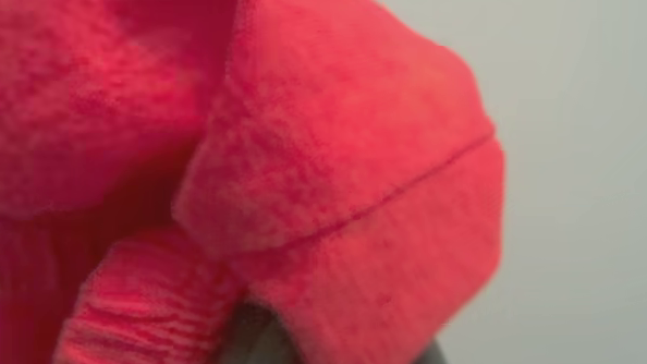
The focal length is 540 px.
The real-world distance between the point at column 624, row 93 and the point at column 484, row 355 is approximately 326 mm.
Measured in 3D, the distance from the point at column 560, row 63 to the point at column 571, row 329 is 284 mm.
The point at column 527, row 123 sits 540 mm from the camera.
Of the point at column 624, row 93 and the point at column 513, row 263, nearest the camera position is the point at column 624, row 93.
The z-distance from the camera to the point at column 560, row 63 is 511 mm.
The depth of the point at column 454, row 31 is 534 mm.
